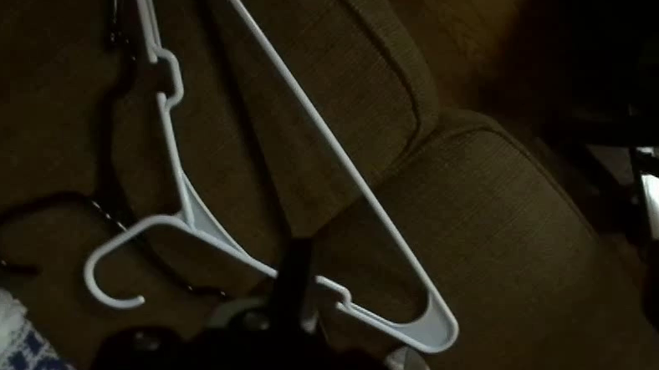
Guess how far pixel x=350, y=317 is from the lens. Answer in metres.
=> 0.517 m
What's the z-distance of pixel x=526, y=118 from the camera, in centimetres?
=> 94.7 cm
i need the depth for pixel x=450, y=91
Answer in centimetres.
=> 92.6 cm
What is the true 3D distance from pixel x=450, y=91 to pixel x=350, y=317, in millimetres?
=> 510 mm
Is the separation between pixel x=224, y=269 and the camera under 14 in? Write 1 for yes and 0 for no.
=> 0
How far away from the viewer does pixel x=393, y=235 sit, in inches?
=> 19.1 in
